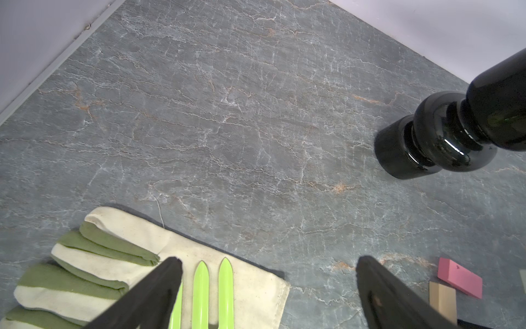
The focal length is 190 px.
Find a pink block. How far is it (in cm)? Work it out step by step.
Position in the image: (457, 275)
Opposite edges: (455, 287), (466, 268)
Apparent span = sqrt((466 - 455)^2 + (287 - 268)^2) = 22 px
Actual span: about 3.2 cm
Depth = focal length * actual span / apparent span = 190 * 3.2 / 22 = 27.6 cm
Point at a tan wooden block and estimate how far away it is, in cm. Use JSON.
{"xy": [442, 295], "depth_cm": 25.2}
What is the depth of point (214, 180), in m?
0.243
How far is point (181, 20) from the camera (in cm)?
29.9
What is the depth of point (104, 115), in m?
0.235
